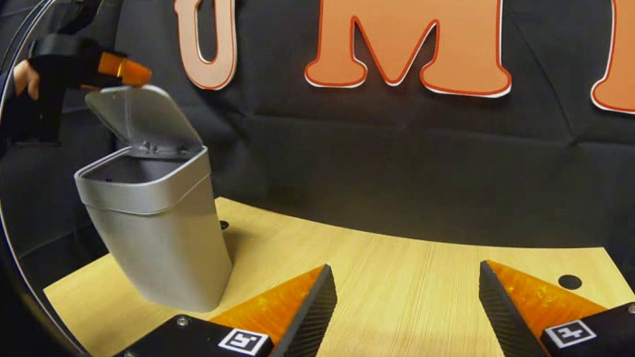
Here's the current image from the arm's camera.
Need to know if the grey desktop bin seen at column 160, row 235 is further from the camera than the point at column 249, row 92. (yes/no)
no
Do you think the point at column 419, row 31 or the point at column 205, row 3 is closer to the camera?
the point at column 419, row 31
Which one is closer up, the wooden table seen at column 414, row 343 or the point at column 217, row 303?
the wooden table seen at column 414, row 343
